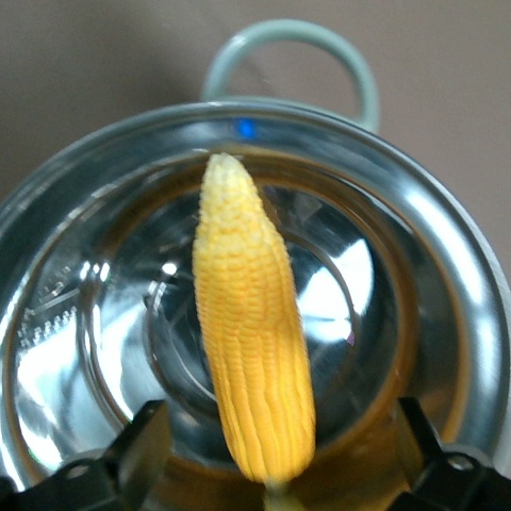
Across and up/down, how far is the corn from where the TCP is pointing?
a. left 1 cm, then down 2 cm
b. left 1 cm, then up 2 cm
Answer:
b
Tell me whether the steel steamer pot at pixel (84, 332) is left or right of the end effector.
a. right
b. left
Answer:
b
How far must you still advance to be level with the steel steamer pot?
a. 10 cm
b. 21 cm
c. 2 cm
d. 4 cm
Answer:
d
